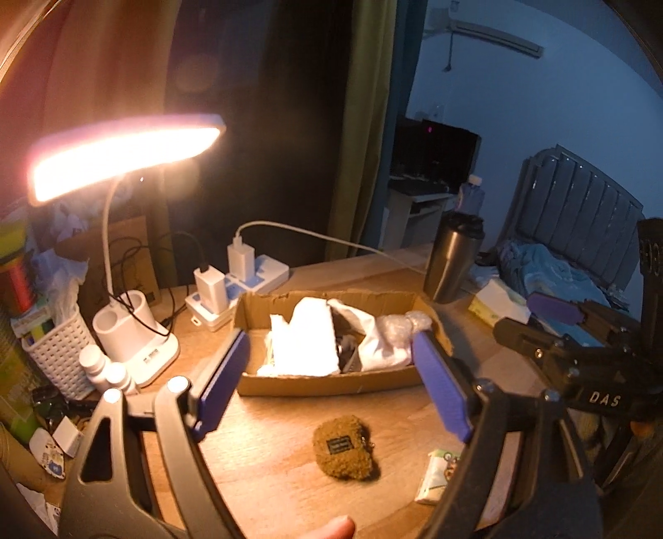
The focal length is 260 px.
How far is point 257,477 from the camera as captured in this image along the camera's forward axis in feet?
0.606

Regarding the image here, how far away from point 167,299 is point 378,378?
36.5 cm

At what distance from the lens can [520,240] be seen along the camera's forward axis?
1.634m

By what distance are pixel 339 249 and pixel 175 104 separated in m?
0.822

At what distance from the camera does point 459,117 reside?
1555mm

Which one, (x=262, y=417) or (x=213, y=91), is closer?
(x=262, y=417)

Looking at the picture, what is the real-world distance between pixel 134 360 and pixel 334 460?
0.278 metres

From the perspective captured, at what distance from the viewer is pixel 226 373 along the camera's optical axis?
8.7cm

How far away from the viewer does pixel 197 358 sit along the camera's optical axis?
0.298 m

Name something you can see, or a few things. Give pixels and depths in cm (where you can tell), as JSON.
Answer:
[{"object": "white basket", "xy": [58, 353]}, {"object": "small tissue pack", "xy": [439, 477]}, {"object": "cardboard box", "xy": [332, 384], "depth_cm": 25.4}, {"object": "brown fuzzy pouch", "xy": [344, 452], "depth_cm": 20.1}, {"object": "lit desk lamp", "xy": [124, 158], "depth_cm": 10.9}]

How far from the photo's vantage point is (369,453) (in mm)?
224

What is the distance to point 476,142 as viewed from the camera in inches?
54.17

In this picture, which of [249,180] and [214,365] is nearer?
[214,365]

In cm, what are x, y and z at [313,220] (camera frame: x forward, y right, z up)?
(101.9, -6.6, 19.2)

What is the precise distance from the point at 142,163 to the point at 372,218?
1.078m

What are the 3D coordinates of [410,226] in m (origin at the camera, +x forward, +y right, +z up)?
(1.303, 0.438, 0.223)

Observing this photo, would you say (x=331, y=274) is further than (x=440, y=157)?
No

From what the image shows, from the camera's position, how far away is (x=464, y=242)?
15.10 inches
